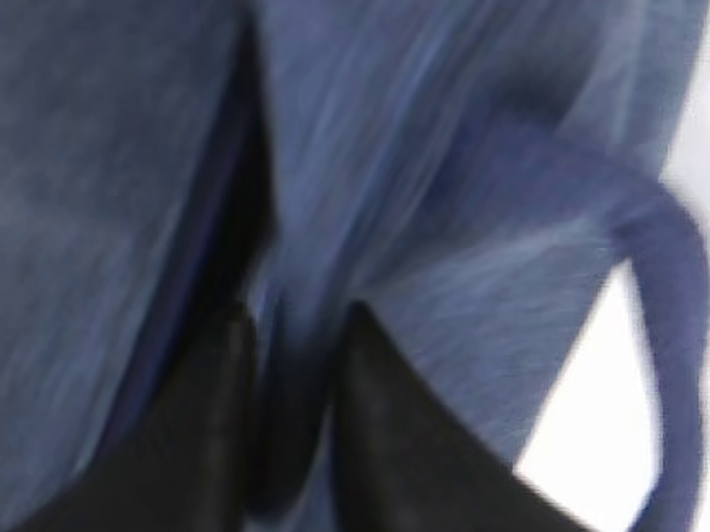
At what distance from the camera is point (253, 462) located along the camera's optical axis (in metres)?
0.112

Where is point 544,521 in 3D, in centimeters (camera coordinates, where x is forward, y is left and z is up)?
(7.2, -1.6, -2.1)

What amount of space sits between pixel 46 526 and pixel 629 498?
0.243 meters

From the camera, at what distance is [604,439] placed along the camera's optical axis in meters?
0.278

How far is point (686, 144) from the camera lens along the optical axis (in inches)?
10.06

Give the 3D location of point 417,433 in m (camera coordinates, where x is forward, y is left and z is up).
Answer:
(0.086, -0.006, -0.017)

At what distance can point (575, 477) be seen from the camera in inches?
11.20

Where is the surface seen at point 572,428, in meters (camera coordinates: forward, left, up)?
(0.283, -0.072, -0.054)

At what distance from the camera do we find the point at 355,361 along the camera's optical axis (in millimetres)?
102

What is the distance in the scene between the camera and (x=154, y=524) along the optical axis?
69 mm

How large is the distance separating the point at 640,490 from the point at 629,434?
0.018 metres

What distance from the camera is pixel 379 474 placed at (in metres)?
0.080

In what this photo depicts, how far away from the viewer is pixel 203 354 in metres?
0.102

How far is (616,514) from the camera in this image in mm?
279

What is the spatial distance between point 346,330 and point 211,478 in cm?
3.7

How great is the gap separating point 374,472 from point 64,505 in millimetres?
29
